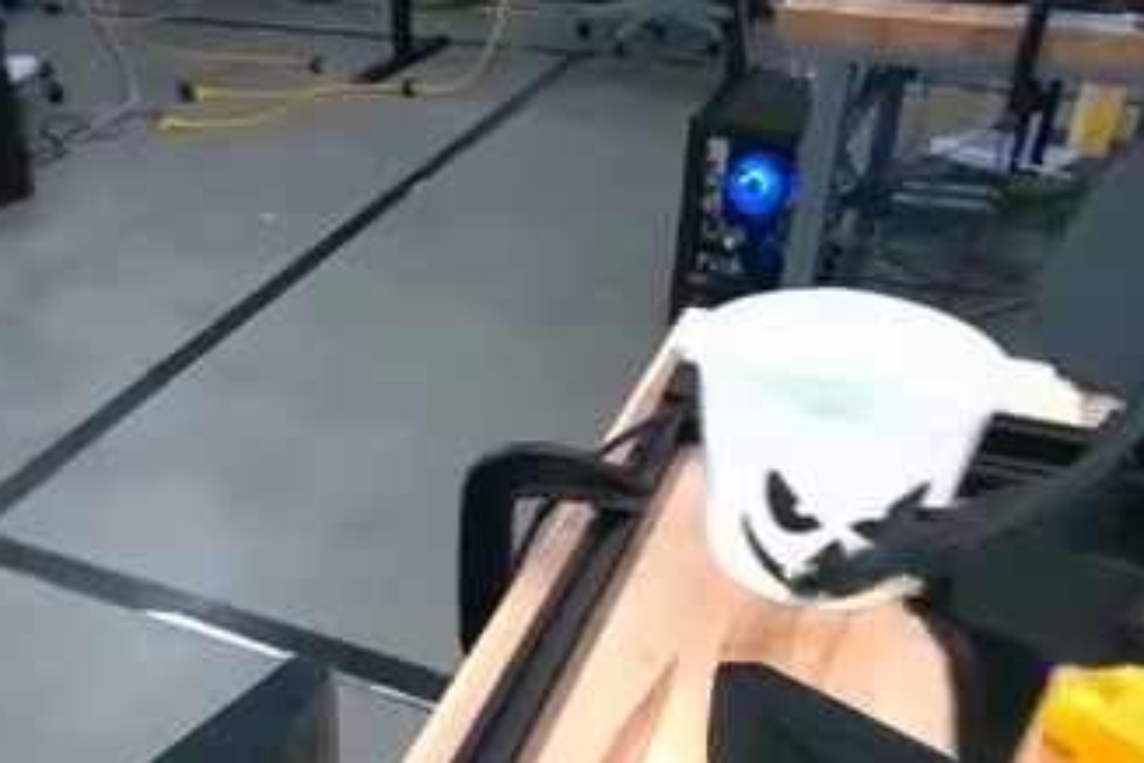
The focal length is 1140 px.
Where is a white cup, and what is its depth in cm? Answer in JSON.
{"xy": [851, 379], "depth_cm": 59.2}
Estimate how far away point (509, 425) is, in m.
2.352
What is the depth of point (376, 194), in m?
3.457
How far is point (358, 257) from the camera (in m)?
3.090
